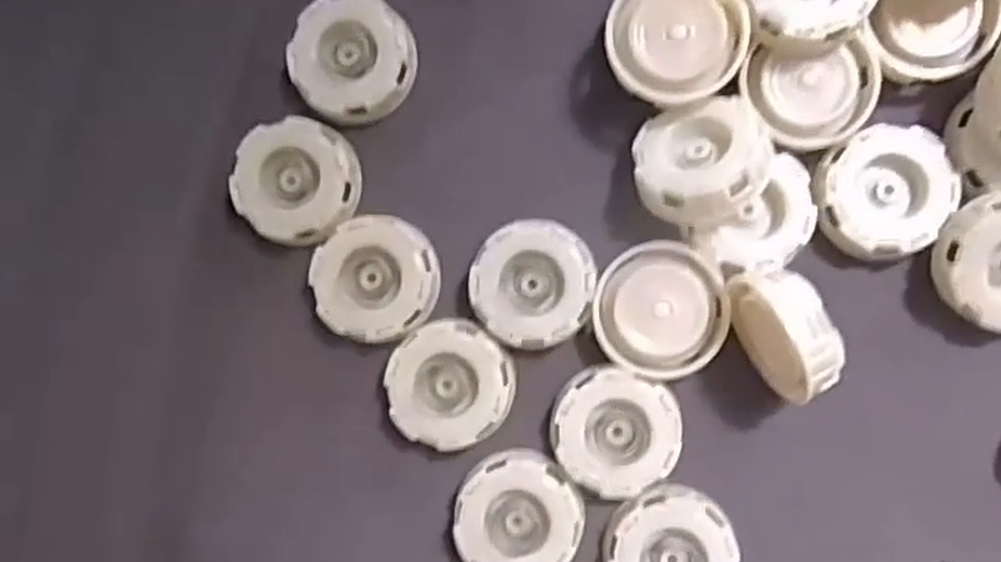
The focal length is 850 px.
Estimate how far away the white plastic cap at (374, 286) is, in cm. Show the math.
Edge pixels: (307, 279), (441, 279)
Real size ≈ 6.9 cm
Apparent size = 441 − 307 = 134 px
Distance = focal length × real size ÷ apparent size = 850 × 6.9 ÷ 134 = 43.8 cm
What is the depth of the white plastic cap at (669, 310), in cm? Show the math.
Edge pixels: (660, 240), (660, 380)
Real size ≈ 7.0 cm
Apparent size = 380 − 240 = 140 px
Distance = focal length × real size ÷ apparent size = 850 × 7.0 ÷ 140 = 42.5 cm
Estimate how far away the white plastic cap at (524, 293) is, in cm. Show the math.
Edge pixels: (532, 218), (532, 351)
Real size ≈ 6.7 cm
Apparent size = 351 − 218 = 133 px
Distance = focal length × real size ÷ apparent size = 850 × 6.7 ÷ 133 = 42.8 cm
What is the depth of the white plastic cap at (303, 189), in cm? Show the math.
Edge pixels: (228, 180), (362, 180)
Real size ≈ 7.0 cm
Apparent size = 362 − 228 = 134 px
Distance = focal length × real size ÷ apparent size = 850 × 7.0 ÷ 134 = 44.4 cm
